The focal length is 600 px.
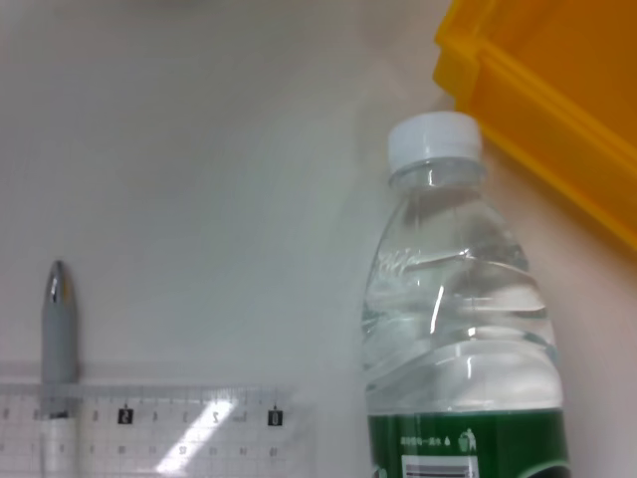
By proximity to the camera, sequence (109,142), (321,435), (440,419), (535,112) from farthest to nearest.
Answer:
(109,142) → (321,435) → (535,112) → (440,419)

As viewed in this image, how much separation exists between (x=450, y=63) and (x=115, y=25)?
142 millimetres

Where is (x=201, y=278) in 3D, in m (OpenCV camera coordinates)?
(-0.046, 0.014, 0.223)

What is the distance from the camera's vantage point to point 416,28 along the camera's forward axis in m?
0.250

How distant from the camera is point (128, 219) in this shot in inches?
9.01

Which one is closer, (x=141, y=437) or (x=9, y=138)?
(x=141, y=437)

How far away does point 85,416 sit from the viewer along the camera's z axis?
203mm

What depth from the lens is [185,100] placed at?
241 mm

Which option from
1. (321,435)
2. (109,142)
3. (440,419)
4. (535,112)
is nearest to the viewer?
(440,419)

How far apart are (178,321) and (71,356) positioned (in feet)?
0.124

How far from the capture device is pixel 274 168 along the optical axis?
0.234 metres

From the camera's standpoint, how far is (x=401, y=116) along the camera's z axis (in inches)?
9.46

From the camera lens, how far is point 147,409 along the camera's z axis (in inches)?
8.03

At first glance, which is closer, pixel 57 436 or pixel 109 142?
pixel 57 436

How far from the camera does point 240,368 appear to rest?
0.215m

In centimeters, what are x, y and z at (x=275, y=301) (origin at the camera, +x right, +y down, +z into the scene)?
(-1.8, 2.2, 22.1)

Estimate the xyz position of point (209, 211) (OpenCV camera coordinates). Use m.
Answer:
(-0.044, -0.011, 0.230)

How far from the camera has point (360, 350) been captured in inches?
8.53

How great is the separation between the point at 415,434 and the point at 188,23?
0.186 meters

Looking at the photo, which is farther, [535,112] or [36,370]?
[36,370]

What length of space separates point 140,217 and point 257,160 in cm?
4.9

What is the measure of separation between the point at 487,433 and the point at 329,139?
130 mm

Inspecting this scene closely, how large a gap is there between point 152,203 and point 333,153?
72mm
